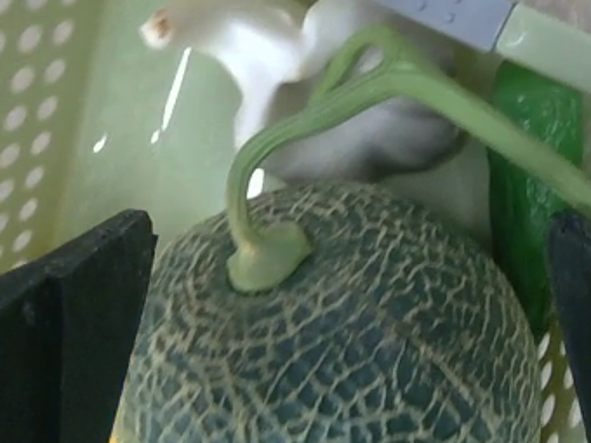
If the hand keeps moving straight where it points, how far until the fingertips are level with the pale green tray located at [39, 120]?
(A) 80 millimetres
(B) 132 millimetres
(A) 80 millimetres
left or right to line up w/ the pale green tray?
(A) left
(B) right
(A) left
